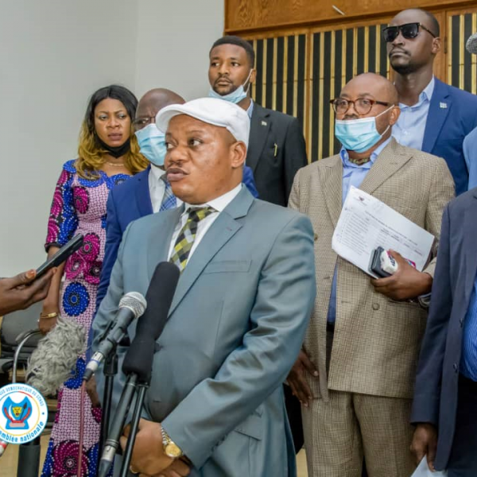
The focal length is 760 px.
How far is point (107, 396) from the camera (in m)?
1.543
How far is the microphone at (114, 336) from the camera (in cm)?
152.6
